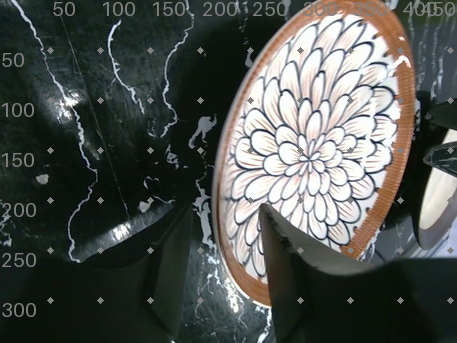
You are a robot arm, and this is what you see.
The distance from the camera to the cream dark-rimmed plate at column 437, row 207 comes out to 41.6 centimetres.
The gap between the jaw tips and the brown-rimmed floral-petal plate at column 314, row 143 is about 9.6 centimetres.
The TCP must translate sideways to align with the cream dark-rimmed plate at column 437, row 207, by 31.5 centimetres right.
